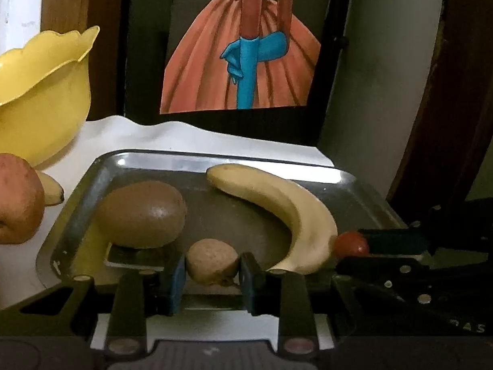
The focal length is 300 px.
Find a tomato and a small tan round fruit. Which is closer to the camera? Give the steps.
Tomato: at (350, 244), depth ≈ 17.8 cm
Small tan round fruit: at (212, 261), depth ≈ 13.8 cm
Depths: 13.8 < 17.8
Closer to the camera: small tan round fruit
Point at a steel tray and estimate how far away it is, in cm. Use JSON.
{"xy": [149, 159], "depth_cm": 31.6}
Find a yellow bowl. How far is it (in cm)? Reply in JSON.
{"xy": [23, 101], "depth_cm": 19.6}
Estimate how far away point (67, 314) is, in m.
0.070
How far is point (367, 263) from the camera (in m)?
0.155
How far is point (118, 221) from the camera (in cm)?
19.1
